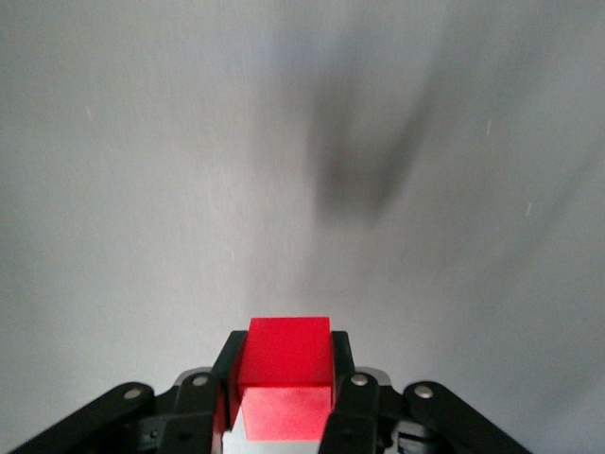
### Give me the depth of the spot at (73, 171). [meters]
0.210 metres

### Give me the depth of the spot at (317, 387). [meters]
0.130 metres

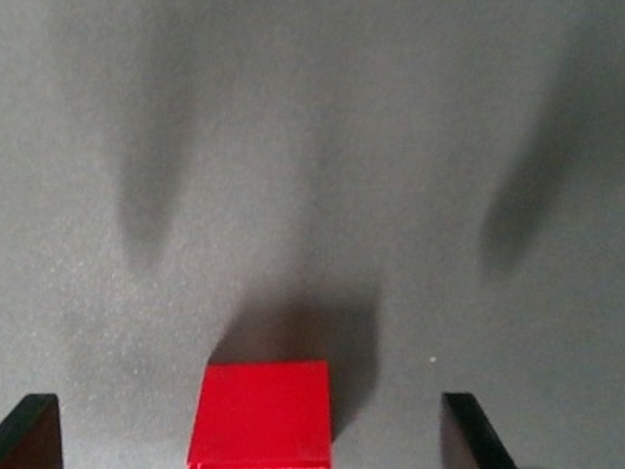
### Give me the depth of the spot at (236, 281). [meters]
0.176 metres

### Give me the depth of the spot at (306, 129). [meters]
0.154 metres

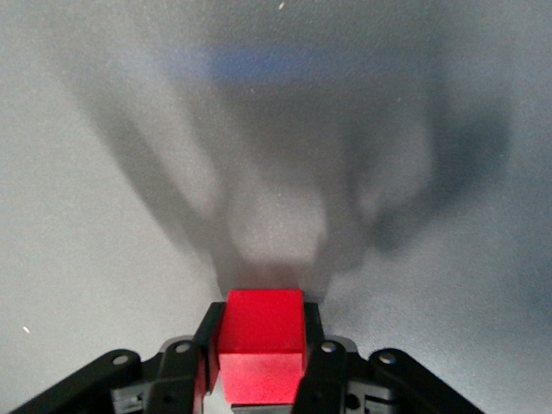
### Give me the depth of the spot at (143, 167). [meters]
0.125 metres

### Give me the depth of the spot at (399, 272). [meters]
0.146 metres

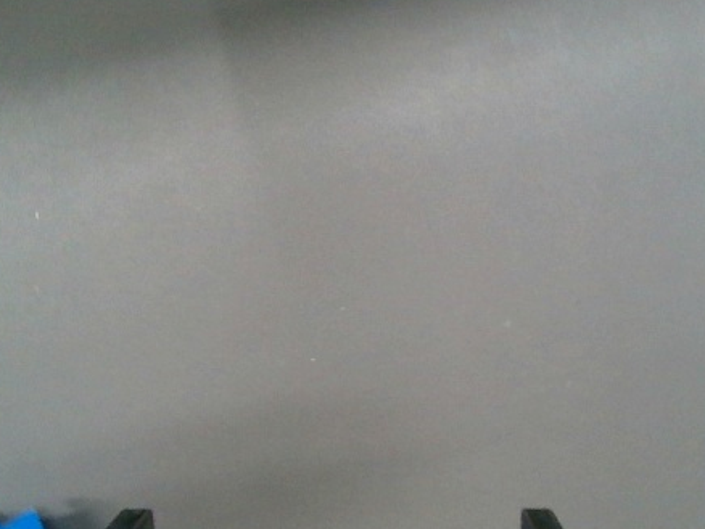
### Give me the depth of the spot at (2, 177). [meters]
0.595 metres

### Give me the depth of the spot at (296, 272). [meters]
0.594 metres

